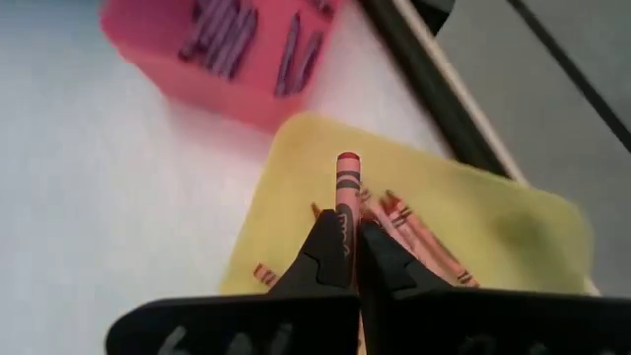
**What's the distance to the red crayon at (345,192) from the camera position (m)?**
roughly 0.103 m

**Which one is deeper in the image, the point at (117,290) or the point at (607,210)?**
the point at (607,210)

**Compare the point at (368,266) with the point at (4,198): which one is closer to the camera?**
the point at (368,266)

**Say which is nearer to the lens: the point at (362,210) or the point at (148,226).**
the point at (148,226)

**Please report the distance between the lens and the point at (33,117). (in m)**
roughly 0.218 m

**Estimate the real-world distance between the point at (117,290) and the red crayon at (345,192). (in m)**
roughly 0.163 m

